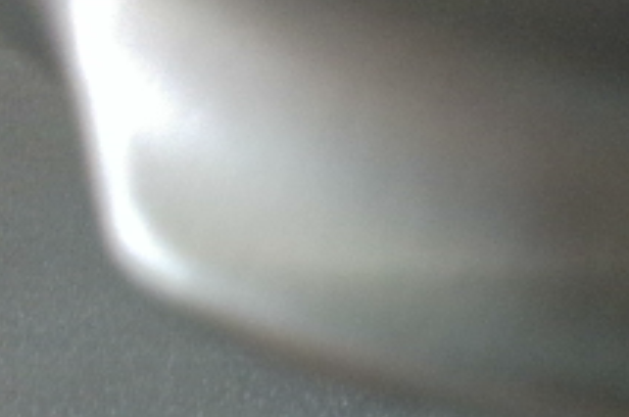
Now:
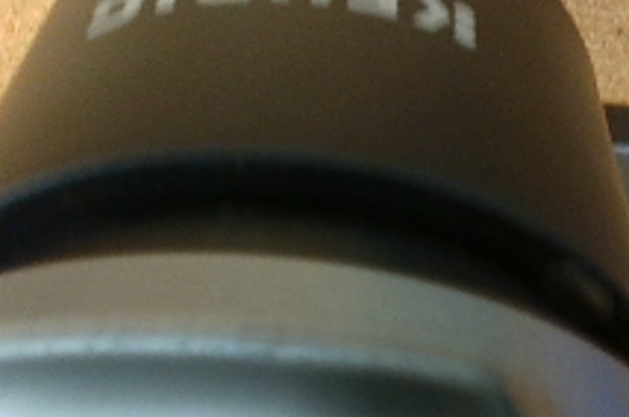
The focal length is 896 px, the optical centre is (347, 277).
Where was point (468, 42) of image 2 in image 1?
out of view
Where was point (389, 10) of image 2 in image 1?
out of view
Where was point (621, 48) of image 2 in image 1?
out of view
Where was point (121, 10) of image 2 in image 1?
out of view
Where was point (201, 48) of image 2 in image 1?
out of view
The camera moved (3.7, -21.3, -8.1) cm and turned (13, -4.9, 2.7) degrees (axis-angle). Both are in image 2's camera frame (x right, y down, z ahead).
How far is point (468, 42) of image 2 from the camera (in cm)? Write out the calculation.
Same point in image 1: out of view, so can't triangulate
Depth ≈ 12.7 cm
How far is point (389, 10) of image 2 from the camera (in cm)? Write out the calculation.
Same point in image 1: out of view, so can't triangulate
Depth ≈ 12.5 cm
